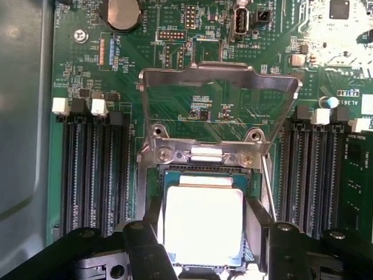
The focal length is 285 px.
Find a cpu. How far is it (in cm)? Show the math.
Position in the image: (203, 224)
Opposite edges: (201, 265), (205, 188)
Size in the image = √((205 − 201)² + (265 − 188)²) = 77 px
True size ≈ 4.4 cm
Depth = focal length × true size / size in the image = 285 × 4.4 / 77 = 16.3 cm
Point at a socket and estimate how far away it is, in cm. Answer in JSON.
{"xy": [193, 169], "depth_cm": 15.9}
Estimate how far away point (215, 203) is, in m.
0.16
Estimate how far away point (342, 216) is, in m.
0.15
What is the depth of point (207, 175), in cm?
15.7
